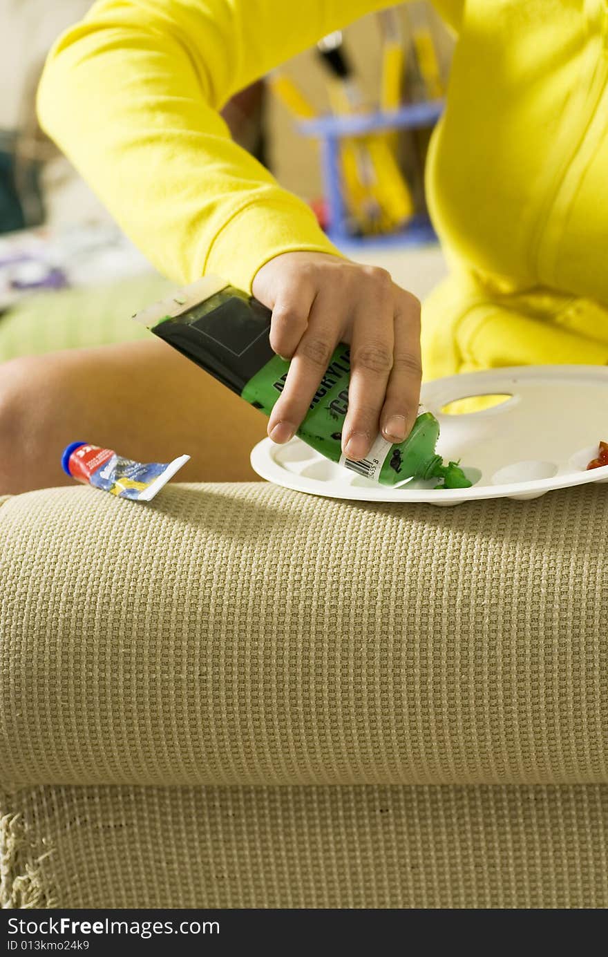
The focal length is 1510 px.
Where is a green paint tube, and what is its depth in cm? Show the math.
Location: (263, 377)
Edges: (166, 300), (467, 486)
Apparent size = √((467 - 166)² + (486 - 300)²) = 354 px
True size ≈ 18.1 cm
Distance = focal length · true size / apparent size = 1510 · 18.1 / 354 = 77.2 cm
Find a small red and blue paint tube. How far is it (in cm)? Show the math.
Location: (118, 471)
Edges: (61, 460), (168, 480)
Apparent size = √((168 - 61)² + (480 - 460)²) = 109 px
True size ≈ 5.9 cm
Distance = focal length · true size / apparent size = 1510 · 5.9 / 109 = 81.7 cm
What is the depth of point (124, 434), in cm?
90.4
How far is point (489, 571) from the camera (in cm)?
73.1
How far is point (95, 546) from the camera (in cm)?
77.6
